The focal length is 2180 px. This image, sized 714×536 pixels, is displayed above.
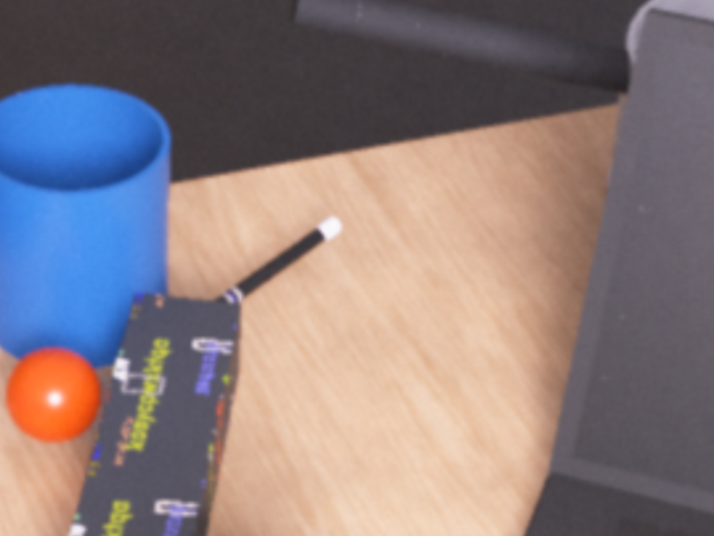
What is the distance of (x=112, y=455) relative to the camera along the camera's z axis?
2.959 ft

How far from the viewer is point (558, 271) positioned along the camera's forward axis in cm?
109.8

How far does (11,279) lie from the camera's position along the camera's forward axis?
0.989m

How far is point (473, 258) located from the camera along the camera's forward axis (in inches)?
43.40

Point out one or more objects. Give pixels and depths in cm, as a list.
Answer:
- pen [280,261]: 107.7 cm
- box [142,502]: 87.9 cm

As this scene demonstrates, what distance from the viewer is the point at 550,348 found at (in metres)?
1.047

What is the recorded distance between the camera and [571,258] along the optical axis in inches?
43.61
